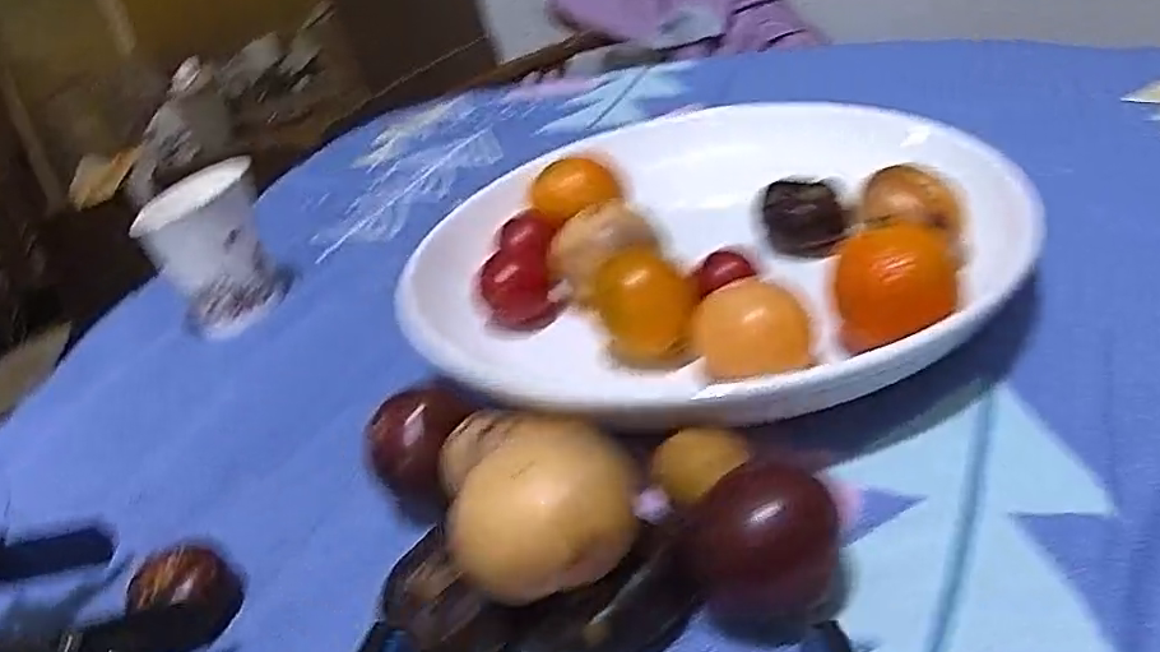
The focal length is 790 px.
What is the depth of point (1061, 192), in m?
0.323
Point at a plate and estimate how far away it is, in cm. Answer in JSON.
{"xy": [700, 169], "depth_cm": 38.4}
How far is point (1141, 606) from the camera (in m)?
0.161
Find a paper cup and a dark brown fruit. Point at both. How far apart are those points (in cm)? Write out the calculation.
Paper cup: at (196, 232), depth ≈ 36.7 cm
Dark brown fruit: at (764, 532), depth ≈ 17.2 cm
Gap across the image ≈ 28.5 cm
Depth gap = 36.7 − 17.2 = 19.5 cm
Straight-line distance = √(gap across the image² + depth gap²) = √(28.5² + 19.5²) = 34.5 cm
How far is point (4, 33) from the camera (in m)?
1.356
